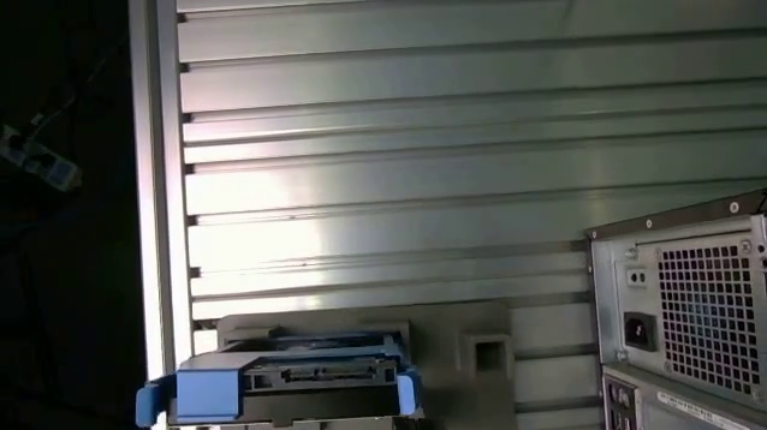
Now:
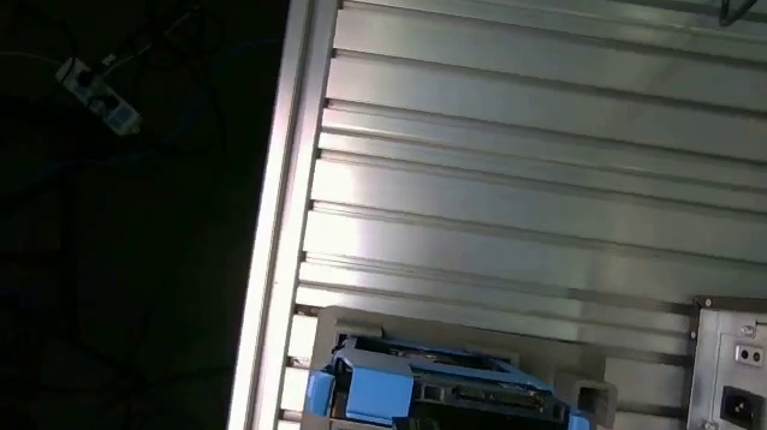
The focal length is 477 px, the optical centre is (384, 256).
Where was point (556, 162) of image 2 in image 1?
[423, 128]
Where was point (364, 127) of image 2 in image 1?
[231, 134]
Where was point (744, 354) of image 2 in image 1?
[634, 278]
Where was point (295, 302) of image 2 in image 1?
[192, 318]
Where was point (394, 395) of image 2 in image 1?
[224, 391]
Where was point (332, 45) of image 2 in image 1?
[178, 59]
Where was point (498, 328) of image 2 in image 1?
[398, 303]
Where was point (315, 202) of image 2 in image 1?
[195, 217]
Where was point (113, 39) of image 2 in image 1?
[37, 97]
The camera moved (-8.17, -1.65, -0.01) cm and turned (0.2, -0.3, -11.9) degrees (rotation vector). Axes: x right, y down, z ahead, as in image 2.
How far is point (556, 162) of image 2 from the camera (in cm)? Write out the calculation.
In image 1: (423, 128)
Lens distortion: small
With the camera's turn undone = (423, 128) rotated by (-0.2, 0.3, 11.9) degrees = (451, 141)
Parallax in x = 451 - 556 = -105 px
Pixels from centre = 451 - 384 = 67 px
Depth = (focal length * move right - pixels from centre * move ahead) / parallax = (477 * (-8.17) - 67 * (-0.01)) / (-105) = (-3897.09 - (-0.67)) / (-105) = -3896.42 / (-105) = 37.1 cm
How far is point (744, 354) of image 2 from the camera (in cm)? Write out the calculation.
In image 1: (634, 278)
Lens distortion: small
With the camera's turn undone = (634, 278) rotated by (-0.2, 0.3, 11.9) degrees = (627, 331)
Parallax in x = 627 - 744 = -117 px
Pixels from centre = 627 - 384 = 243 px
Depth = (focal length * move right - pixels from centre * move ahead) / parallax = (477 * (-8.17) - 243 * (-0.01)) / (-117) = (-3897.09 - (-2.43)) / (-117) = -3894.66 / (-117) = 33.3 cm
